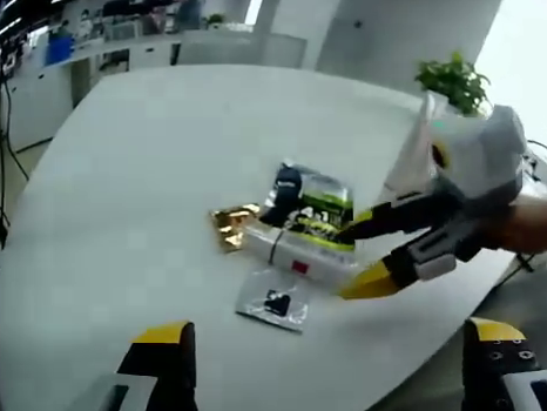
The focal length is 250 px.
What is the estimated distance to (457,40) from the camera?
5.017 ft

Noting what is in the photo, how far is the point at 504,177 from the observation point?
12.0 centimetres

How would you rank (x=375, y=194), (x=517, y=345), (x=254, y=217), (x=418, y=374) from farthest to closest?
(x=375, y=194) > (x=254, y=217) > (x=418, y=374) > (x=517, y=345)

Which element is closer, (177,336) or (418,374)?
(177,336)

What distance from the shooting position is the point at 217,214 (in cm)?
29.3

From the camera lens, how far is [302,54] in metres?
1.791

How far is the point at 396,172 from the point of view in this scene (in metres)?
0.319

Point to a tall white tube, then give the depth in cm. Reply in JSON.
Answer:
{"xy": [410, 159], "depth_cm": 29.8}

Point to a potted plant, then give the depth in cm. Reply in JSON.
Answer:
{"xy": [457, 79], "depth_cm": 71.7}

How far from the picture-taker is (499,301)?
226mm

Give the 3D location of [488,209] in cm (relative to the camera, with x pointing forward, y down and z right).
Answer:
(13.8, 0.1, 16.3)

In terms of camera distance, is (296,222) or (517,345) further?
(296,222)

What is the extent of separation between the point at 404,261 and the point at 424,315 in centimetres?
10.8

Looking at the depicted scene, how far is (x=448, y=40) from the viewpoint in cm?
160.7

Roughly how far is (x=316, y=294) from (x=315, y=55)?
3.062m

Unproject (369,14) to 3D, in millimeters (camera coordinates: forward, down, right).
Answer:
(2275, -2436, 1039)

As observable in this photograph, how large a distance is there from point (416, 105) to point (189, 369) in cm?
150.4

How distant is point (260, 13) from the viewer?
228.3cm

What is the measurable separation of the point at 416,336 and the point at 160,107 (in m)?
0.644
